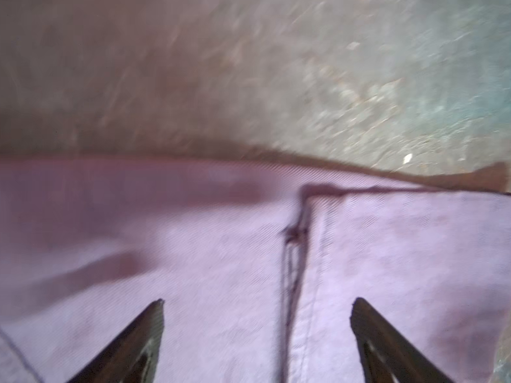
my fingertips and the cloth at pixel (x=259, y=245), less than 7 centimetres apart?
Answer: Yes.
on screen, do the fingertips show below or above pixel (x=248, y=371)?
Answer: Above.
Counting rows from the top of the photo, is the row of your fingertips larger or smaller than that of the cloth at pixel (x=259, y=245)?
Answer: Larger.
